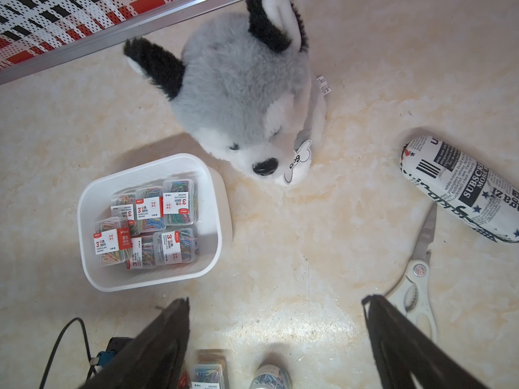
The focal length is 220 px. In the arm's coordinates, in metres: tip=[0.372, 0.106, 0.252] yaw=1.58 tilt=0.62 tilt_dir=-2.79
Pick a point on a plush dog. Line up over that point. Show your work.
Plush dog: at (240, 88)
Where the gripper would land: (314, 247)
Error right in the picture: about -0.030 m
Error up in the picture: about 0.115 m
Picture right, in the arm's axes = (cos(yaw), sin(yaw)) = (cos(1.58), sin(1.58)) = (-0.009, 1.000)
Picture up, in the arm's axes = (-sin(yaw), cos(yaw)) = (-1.000, -0.009)
Move = error right * picture right + error up * picture up = -0.030 * (-0.009, 1.000) + 0.115 * (-1.000, -0.009) = (-0.115, -0.031) m
Target = tip + move = (0.372, 0.106) + (-0.115, -0.031) = (0.257, 0.075) m
Distance to move = sqrt((-0.115)^2 + (-0.031)^2) = 0.119 m
Lined up already (within 0.02 m)? 0.119 >= 0.02, so no
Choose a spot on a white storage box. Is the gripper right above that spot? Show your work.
White storage box: at (110, 278)
Where the gripper would land: (314, 247)
Error right in the picture: about -0.325 m
Error up in the picture: about -0.053 m
Picture right, in the arm's axes = (cos(yaw), sin(yaw)) = (cos(1.58), sin(1.58)) = (-0.009, 1.000)
Picture up, in the arm's axes = (-sin(yaw), cos(yaw)) = (-1.000, -0.009)
Move = error right * picture right + error up * picture up = -0.325 * (-0.009, 1.000) + (-0.053) * (-1.000, -0.009) = (0.056, -0.325) m
Target = tip + move = (0.372, 0.106) + (0.056, -0.325) = (0.428, -0.219) m
Distance to move = sqrt(0.056^2 + (-0.325)^2) = 0.330 m
Lined up (within 0.02 m)? 0.330 >= 0.02, so no
